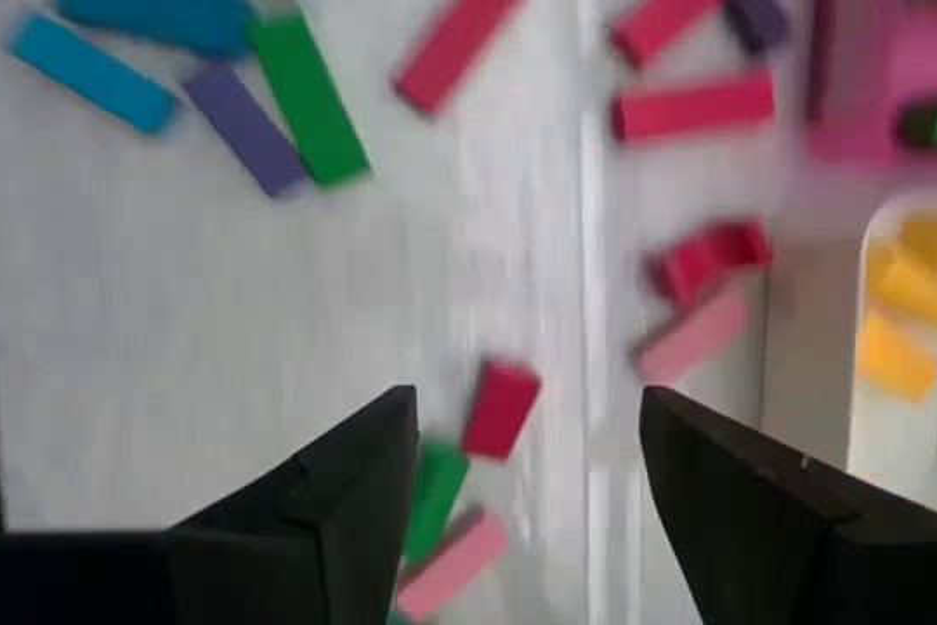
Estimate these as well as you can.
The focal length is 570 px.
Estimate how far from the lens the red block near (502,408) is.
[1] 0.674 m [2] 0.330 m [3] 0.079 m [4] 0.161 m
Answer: 2
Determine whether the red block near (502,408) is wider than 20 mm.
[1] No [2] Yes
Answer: 2
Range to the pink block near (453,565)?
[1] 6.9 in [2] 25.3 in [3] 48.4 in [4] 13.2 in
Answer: 4
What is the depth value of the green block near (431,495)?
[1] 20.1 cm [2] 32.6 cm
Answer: 2
